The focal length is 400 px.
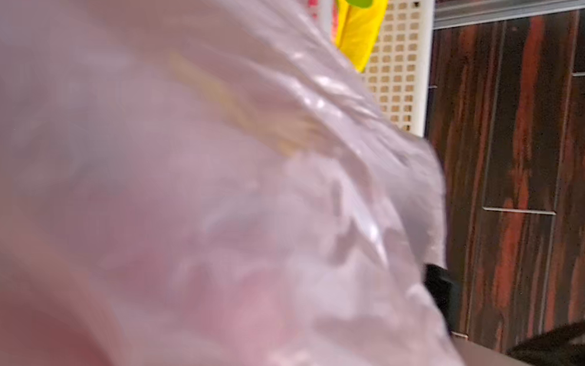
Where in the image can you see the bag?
[121, 243]

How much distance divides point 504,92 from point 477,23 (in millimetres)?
142

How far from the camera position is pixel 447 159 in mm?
799

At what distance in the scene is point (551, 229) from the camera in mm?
694

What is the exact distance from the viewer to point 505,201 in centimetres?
73.7

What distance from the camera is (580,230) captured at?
2.212 feet

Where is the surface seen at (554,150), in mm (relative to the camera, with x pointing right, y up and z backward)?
(449, 47, -717)

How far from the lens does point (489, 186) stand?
2.473 feet

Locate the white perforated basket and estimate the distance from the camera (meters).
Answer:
(397, 29), 0.475 meters

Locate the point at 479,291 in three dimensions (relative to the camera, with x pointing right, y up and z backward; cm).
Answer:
(34.0, -18.9, -72.5)

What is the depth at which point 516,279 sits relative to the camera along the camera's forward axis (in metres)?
0.70

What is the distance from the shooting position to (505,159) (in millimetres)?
750

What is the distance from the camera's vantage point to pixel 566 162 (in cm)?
70.5
